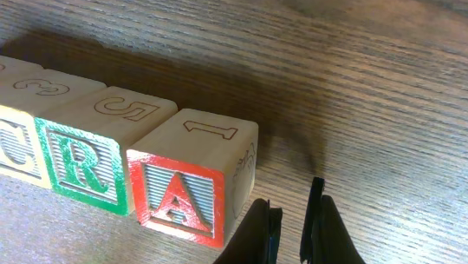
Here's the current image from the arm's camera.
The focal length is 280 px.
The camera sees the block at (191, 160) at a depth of 8 centimeters.
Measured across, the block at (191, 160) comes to 4 centimeters.
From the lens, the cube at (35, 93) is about 9 centimeters away.
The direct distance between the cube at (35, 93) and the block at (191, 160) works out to 6 centimeters.
